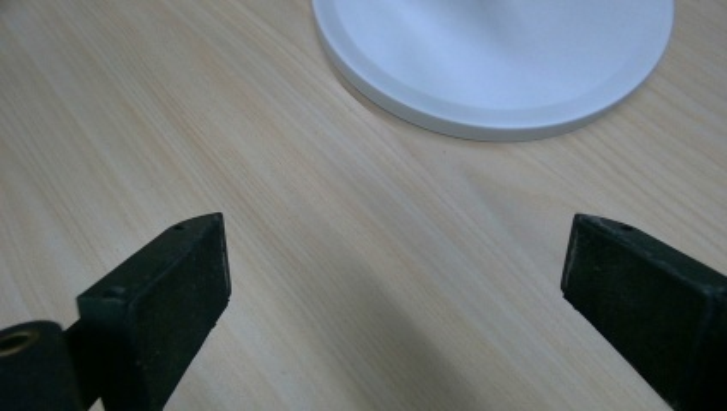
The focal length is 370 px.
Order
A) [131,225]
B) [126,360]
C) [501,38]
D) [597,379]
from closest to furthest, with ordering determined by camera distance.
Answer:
[126,360] → [597,379] → [131,225] → [501,38]

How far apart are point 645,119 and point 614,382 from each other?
13.6 centimetres

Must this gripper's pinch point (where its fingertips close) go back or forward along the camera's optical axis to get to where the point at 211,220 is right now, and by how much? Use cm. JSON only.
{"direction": "back", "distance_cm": 3.0}

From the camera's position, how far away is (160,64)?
0.697ft

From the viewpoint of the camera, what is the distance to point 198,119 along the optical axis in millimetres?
199

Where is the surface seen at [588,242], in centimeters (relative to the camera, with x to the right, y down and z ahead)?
(5.2, 0.8, 8.5)

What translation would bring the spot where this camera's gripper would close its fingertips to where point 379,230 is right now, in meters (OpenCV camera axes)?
(-0.001, 0.003, 0.065)

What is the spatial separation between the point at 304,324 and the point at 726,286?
5.42 inches

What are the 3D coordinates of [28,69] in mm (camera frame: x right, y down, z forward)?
(-191, -79, 212)

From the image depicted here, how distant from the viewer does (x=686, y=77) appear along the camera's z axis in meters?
0.206

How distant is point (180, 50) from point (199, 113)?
0.155 ft

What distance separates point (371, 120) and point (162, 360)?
15.7 cm

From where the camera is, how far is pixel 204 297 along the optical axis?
0.254 feet

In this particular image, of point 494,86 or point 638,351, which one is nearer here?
point 638,351

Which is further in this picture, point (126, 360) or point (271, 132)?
point (271, 132)

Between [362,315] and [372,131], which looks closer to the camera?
[362,315]

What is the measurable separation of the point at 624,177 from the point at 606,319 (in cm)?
13.6

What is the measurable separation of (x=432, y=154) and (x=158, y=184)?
0.139 meters

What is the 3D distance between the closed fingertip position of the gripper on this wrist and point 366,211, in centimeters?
6.9

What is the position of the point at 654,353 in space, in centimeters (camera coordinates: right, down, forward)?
(5.6, 2.8, 7.1)

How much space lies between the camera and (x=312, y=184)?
0.610ft

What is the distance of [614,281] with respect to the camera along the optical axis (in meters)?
0.079

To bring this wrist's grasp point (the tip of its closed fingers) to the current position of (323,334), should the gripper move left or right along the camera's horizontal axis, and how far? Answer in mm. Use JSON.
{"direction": "left", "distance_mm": 26}

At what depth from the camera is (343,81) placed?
0.207 metres

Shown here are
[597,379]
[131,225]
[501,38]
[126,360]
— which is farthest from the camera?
[501,38]

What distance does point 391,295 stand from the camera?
6.57 inches

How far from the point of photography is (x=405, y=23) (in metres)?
0.208
